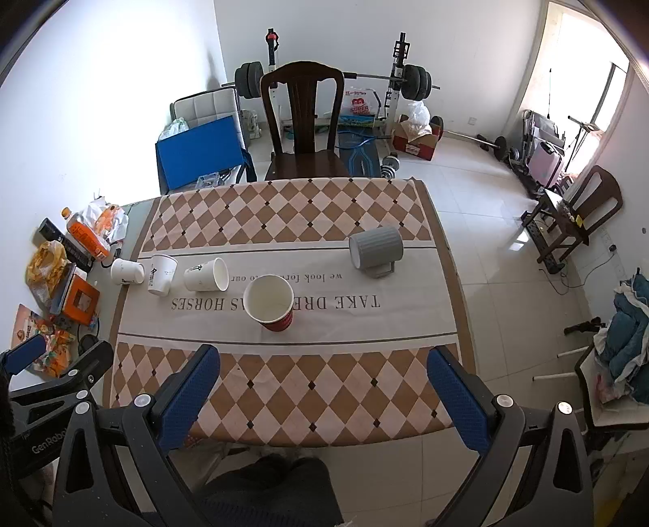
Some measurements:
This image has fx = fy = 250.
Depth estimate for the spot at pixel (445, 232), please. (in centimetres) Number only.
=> 153.6
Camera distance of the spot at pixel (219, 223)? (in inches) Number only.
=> 25.3
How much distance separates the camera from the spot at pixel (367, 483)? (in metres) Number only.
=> 0.833
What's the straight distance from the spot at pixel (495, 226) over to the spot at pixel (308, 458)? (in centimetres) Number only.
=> 196.5
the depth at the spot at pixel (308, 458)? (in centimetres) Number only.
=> 77.8
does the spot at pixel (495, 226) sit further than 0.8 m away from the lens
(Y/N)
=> Y
